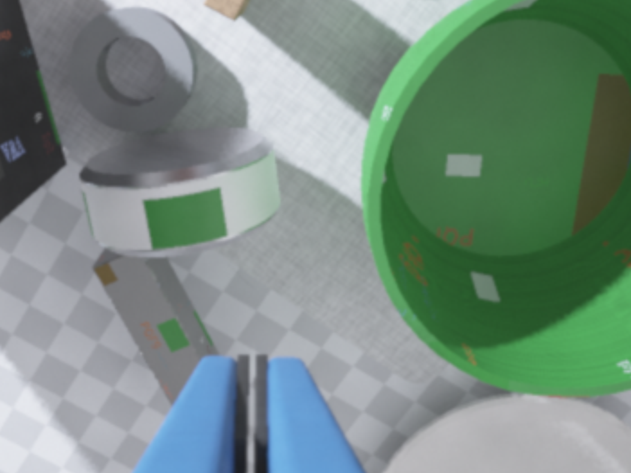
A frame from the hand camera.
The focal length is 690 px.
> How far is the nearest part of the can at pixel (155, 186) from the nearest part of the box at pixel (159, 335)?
roughly 0.5 inches
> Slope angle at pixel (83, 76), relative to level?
roughly 0°
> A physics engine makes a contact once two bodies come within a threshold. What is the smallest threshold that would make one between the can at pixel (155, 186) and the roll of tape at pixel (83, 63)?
roughly 0.2 inches
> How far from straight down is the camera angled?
roughly 21°
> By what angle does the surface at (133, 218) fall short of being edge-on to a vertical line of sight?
roughly 71°
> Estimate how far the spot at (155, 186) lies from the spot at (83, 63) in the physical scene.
roughly 3.4 inches
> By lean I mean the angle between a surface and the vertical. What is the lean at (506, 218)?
roughly 90°
